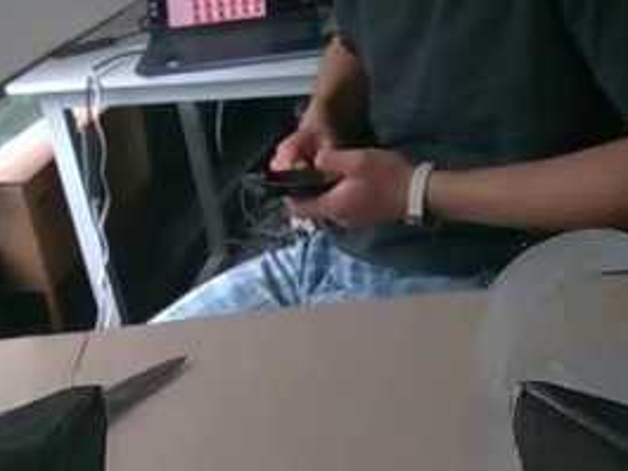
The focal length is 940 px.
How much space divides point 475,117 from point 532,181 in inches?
3.54

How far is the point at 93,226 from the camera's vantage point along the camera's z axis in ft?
5.057

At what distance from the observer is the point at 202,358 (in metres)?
0.581

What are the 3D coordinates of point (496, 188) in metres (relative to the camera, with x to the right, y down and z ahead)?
(0.172, -0.042, 0.932)

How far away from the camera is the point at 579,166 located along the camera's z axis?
905 millimetres

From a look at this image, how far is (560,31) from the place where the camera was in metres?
0.907

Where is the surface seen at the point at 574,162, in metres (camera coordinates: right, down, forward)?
(0.238, -0.064, 0.912)

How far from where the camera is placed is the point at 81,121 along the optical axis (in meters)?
1.497

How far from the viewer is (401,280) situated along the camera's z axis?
1.050m

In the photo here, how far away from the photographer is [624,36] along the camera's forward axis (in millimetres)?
869

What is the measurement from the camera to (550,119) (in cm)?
92.8

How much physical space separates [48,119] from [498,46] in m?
0.814

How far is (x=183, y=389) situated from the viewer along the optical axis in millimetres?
549

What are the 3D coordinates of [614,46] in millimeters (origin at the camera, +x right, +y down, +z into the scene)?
(259, -161, 874)
